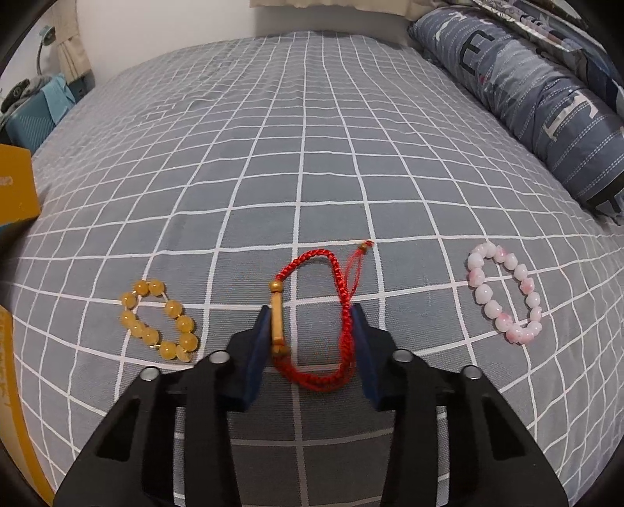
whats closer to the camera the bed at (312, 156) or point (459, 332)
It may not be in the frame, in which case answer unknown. Point (459, 332) is closest.
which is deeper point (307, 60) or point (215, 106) Point (307, 60) lies farther out.
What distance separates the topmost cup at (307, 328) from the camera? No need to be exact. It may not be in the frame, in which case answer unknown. unknown
